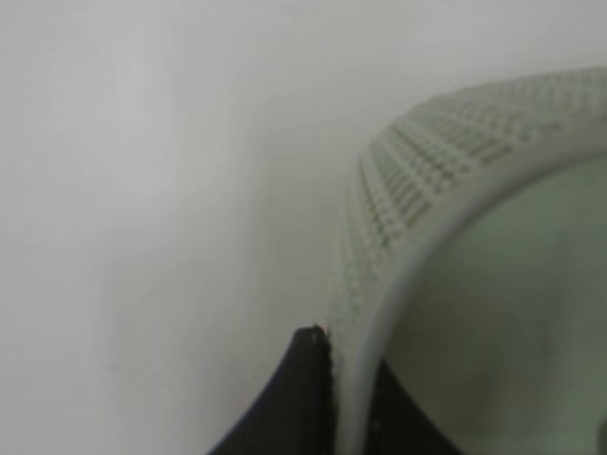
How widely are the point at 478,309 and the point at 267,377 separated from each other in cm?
9.1

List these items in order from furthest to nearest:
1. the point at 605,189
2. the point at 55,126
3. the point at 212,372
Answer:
the point at 212,372 > the point at 55,126 > the point at 605,189

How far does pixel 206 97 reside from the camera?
194mm

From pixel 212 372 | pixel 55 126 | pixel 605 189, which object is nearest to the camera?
pixel 605 189

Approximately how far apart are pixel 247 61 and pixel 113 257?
8.2 cm

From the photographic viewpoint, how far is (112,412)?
0.214 meters

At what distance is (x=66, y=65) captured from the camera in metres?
0.184

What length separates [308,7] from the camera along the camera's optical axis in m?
0.193

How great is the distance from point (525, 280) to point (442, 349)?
0.107ft

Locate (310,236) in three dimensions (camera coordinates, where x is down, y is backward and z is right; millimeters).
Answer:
(3, -212, 3)

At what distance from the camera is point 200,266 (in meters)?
0.207

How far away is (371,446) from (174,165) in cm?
14.2

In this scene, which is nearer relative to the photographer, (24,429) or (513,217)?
(513,217)

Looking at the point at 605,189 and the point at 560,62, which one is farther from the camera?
the point at 560,62

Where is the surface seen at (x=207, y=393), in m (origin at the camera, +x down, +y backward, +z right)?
(0.063, -0.219, -0.037)

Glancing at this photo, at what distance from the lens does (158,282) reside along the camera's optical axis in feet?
0.675

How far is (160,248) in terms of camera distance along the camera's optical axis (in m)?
0.203

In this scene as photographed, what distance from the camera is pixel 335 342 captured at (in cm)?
10.9

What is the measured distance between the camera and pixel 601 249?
0.552ft

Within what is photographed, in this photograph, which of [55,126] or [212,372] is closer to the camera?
[55,126]

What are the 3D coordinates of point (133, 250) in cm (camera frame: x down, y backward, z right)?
(0.8, -20.1, -6.0)

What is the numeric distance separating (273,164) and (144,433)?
11.3cm

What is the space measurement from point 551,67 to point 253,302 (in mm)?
141
